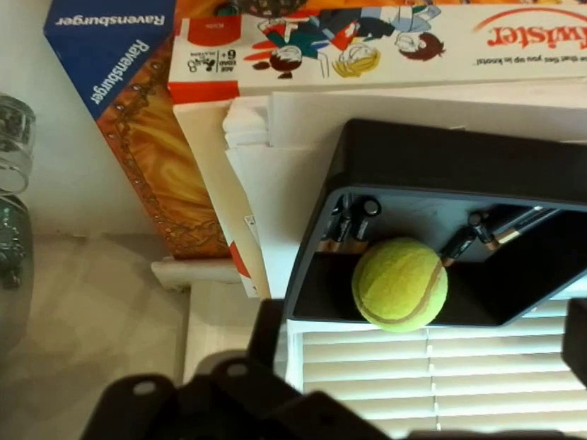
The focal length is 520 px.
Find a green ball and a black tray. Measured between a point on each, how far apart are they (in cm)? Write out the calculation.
Green ball: pixel (401, 285), depth ≈ 32.4 cm
Black tray: pixel (476, 159), depth ≈ 24.8 cm
Difference across the image ≈ 7.1 cm
Depth difference = 32.4 - 24.8 = 7.6 cm
Total distance = √(difference across the image² + depth difference²) = √(7.1² + 7.6²) = 10.4 cm
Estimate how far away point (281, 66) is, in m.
0.258
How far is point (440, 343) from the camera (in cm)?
52.4
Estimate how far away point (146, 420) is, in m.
0.098
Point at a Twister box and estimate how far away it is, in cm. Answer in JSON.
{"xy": [428, 46], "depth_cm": 26.3}
